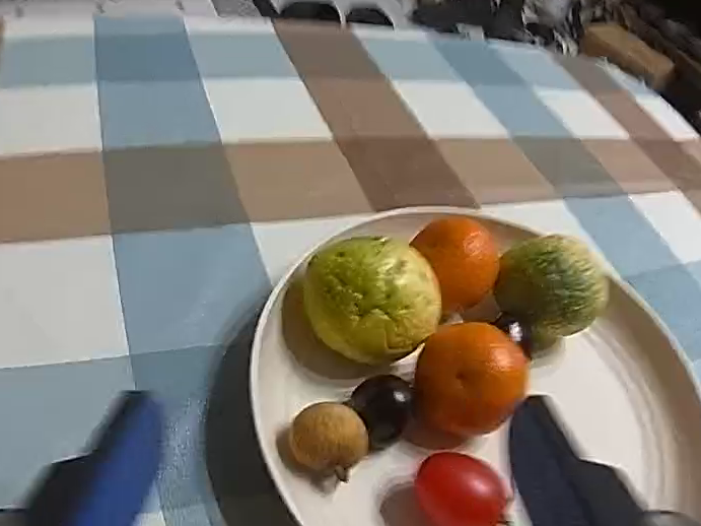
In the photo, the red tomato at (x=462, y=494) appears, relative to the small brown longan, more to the right.
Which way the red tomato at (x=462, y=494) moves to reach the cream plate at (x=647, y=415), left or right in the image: right.
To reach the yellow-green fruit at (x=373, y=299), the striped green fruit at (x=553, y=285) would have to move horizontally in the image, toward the left.
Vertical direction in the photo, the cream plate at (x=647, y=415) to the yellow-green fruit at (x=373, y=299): up.
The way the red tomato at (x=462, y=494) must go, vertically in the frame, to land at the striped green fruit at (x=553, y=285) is up.
